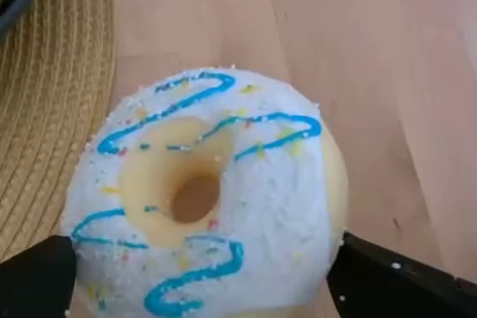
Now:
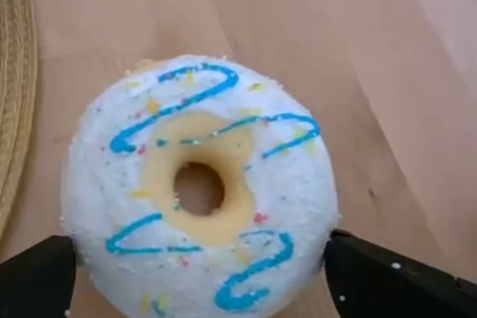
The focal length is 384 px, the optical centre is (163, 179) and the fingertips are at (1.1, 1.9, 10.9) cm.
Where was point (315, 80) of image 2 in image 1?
[360, 113]
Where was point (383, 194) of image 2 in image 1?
[405, 223]
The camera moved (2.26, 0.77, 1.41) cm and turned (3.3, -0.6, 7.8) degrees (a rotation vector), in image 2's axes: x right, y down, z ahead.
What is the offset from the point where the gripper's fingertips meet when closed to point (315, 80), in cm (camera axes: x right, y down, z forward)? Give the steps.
In image 1: (360, 113)
Lens distortion: small
Corrected for the turn = (360, 113) rotated by (-3.3, 0.6, -7.8) degrees = (354, 109)
Shift in x = 354 − 315 = 39 px
Pixels from centre = 354 − 163 = 191 px
Depth = (focal length × move right − pixels from centre × move ahead) ÷ shift = (384 × 2.26 − 191 × 1.41) ÷ 39 = (867.84 − 269.31) ÷ 39 = 598.53 ÷ 39 = 15.3 cm
Right of the camera = (x − centre x) × depth ÷ focal length = (315 − 163) × 15.3 ÷ 384 = 6.1 cm
Down from the camera = (y − centre y) × depth ÷ focal length = (80 − 179) × 15.3 ÷ 384 = -3.9 cm
From the fingertips = (right, down, depth) − fingertips = (6.1, -3.9, 15.3) − (1.1, 1.9, 10.9) = (5.0, -5.8, 4.4) cm
Is that point where the fingertips would close? no
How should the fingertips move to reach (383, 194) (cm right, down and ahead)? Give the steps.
In image 1: (405, 223)
Lens distortion: small
Corrected for the turn = (405, 223) rotated by (-3.3, 0.6, -7.8) degrees = (417, 212)
Shift in x = 417 − 383 = 34 px
Pixels from centre = 417 − 163 = 254 px
Depth = (focal length × move right − pixels from centre × move ahead) ÷ shift = (384 × 2.26 − 254 × 1.41) ÷ 34 = (867.84 − 358.14) ÷ 34 = 509.7 ÷ 34 = 15.0 cm
Right of the camera = (x − centre x) × depth ÷ focal length = (383 − 163) × 15.0 ÷ 384 = 8.6 cm
Down from the camera = (y − centre y) × depth ÷ focal length = (194 − 179) × 15.0 ÷ 384 = 0.6 cm
From the fingertips = (right, down, depth) − fingertips = (8.6, 0.6, 15.0) − (1.1, 1.9, 10.9) = (7.5, -1.3, 4.1) cm
Is that point where the fingertips would close? no
